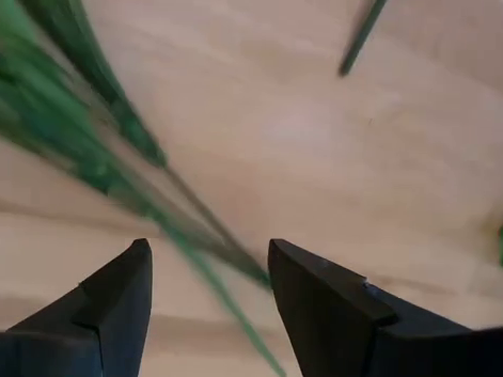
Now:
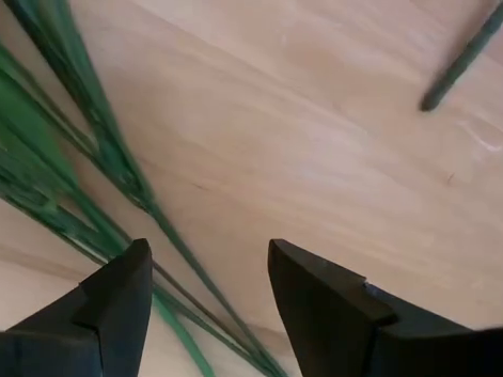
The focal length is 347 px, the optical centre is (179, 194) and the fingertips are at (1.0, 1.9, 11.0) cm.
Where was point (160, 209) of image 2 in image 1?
[170, 166]
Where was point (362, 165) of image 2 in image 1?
[307, 118]
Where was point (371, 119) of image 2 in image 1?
[306, 84]
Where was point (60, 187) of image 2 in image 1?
[103, 158]
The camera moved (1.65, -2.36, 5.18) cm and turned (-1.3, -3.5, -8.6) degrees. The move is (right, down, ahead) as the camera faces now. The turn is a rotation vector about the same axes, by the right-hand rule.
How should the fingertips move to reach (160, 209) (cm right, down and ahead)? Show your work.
In image 1: (170, 166)
Lens distortion: small
Corrected for the turn = (170, 166) rotated by (1.3, 3.5, 8.6) degrees = (196, 159)
Disparity in y = 159 - 209 = -50 px
Pixels from centre = 159 - 194 = -35 px
Depth = (focal length × move down - pixels from centre × move ahead) / disparity = (347 × (-2.36) - (-35) × 5.18) / (-50) = (-818.92 - (-181.3)) / (-50) = -637.62 / (-50) = 12.8 cm
Right of the camera = (x - centre x) × depth / focal length = (160 - 179) × 12.8 / 347 = -0.7 cm
Down from the camera = (y - centre y) × depth / focal length = (209 - 194) × 12.8 / 347 = 0.6 cm
From the fingertips = (right, down, depth) - fingertips = (-0.7, 0.6, 12.8) - (1.0, 1.9, 11.0) = (-1.7, -1.3, 1.8) cm
Would the fingertips close on that exact spot? no
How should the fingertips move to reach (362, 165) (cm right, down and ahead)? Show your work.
In image 1: (307, 118)
Lens distortion: small
Corrected for the turn = (307, 118) rotated by (1.3, 3.5, 8.6) degrees = (343, 130)
Disparity in y = 130 - 165 = -35 px
Pixels from centre = 130 - 194 = -64 px
Depth = (focal length × move down - pixels from centre × move ahead) / disparity = (347 × (-2.36) - (-64) × 5.18) / (-35) = (-818.92 - (-331.52)) / (-35) = -487.4 / (-35) = 13.9 cm
Right of the camera = (x - centre x) × depth / focal length = (362 - 179) × 13.9 / 347 = 7.3 cm
Down from the camera = (y - centre y) × depth / focal length = (165 - 194) × 13.9 / 347 = -1.2 cm
From the fingertips = (right, down, depth) - fingertips = (7.3, -1.2, 13.9) - (1.0, 1.9, 11.0) = (6.3, -3.1, 2.9) cm
Would the fingertips close on that exact spot? no
